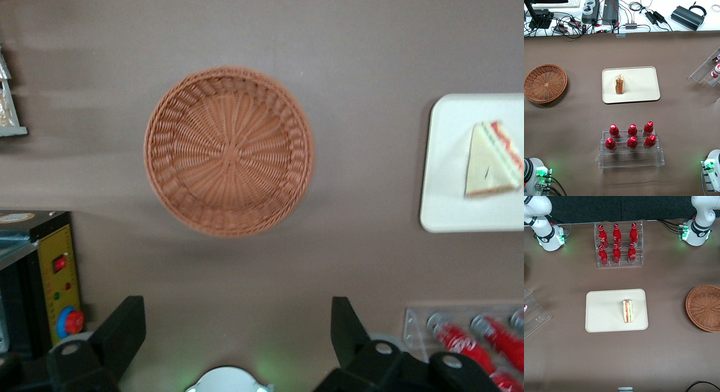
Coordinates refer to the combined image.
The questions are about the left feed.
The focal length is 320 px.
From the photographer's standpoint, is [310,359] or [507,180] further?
[310,359]

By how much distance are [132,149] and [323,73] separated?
1.248 ft

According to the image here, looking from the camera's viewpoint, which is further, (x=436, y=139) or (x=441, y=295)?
(x=441, y=295)

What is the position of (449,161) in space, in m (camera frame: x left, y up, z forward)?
(-0.359, 0.074, 0.613)

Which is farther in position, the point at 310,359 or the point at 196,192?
the point at 310,359

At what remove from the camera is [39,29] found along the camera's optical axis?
54.3cm

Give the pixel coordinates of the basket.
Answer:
[229,150]

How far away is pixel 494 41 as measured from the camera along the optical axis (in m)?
0.568

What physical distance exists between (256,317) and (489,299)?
20.23 inches

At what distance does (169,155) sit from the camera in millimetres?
584

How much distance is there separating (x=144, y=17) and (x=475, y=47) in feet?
1.937

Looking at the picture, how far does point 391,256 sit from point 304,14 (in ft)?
1.627

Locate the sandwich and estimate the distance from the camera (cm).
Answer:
(491,159), 61.4 cm

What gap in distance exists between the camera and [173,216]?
0.629 meters

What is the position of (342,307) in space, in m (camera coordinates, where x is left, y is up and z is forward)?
(-0.033, -0.045, 0.134)

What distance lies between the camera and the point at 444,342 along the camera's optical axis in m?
0.663

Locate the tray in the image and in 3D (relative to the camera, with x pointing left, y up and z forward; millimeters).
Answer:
(450, 196), at (-372, 8, 629)

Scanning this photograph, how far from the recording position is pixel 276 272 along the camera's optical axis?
66.3 cm

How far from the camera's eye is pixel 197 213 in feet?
1.948

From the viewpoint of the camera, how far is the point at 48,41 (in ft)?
1.796
